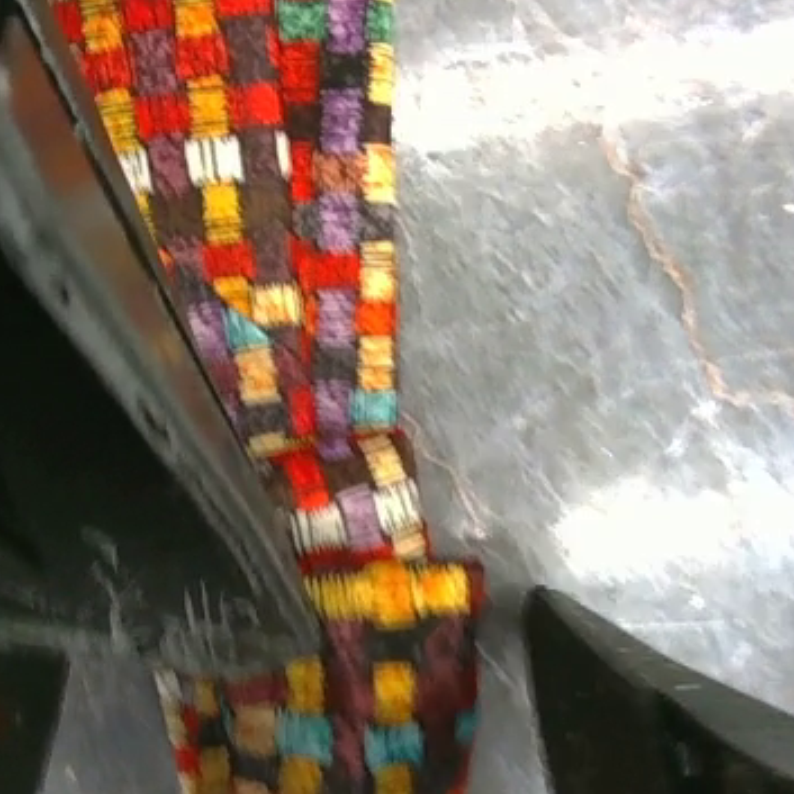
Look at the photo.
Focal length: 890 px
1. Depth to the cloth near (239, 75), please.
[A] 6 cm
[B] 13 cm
[B] 13 cm
